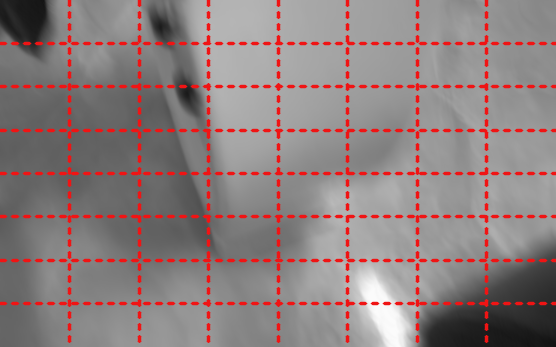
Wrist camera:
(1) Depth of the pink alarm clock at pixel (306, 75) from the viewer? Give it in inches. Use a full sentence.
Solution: The pink alarm clock at pixel (306, 75) is at a depth of 3.1 inches.
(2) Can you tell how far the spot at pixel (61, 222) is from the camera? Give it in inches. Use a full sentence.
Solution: By my estimate, the spot at pixel (61, 222) is 5.0 inches from the camera.
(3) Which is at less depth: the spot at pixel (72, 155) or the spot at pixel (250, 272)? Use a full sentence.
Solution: Depth-wise, of the spot at pixel (72, 155) and the spot at pixel (250, 272), the nearer is the spot at pixel (250, 272).
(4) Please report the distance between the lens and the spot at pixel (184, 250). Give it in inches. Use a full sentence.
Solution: The depth of the spot at pixel (184, 250) is 4.9 inches.
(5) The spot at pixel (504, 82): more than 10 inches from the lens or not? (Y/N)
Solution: N
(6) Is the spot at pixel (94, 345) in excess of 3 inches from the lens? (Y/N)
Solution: Y
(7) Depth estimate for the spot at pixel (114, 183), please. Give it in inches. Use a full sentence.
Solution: The camera is separated from the spot at pixel (114, 183) by 5.4 inches.
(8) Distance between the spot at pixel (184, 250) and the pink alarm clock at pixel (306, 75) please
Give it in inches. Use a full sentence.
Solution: The direct distance between the spot at pixel (184, 250) and the pink alarm clock at pixel (306, 75) works out to 2.8 inches.
